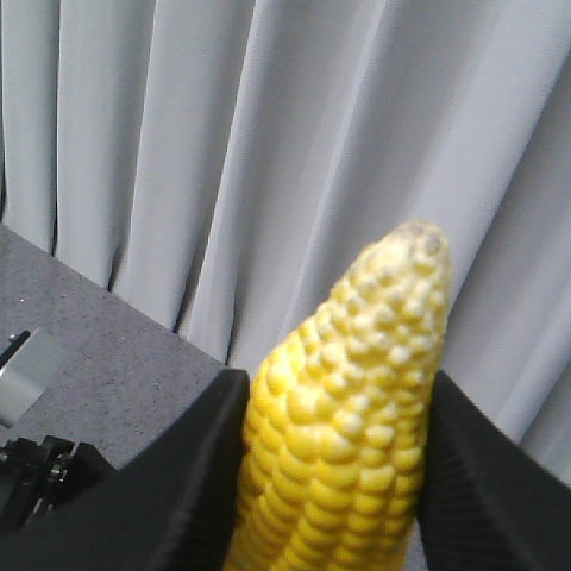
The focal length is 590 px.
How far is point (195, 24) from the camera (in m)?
0.65
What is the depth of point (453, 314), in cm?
61.8
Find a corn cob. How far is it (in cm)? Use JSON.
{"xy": [336, 434], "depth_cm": 9.3}
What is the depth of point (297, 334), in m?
0.11
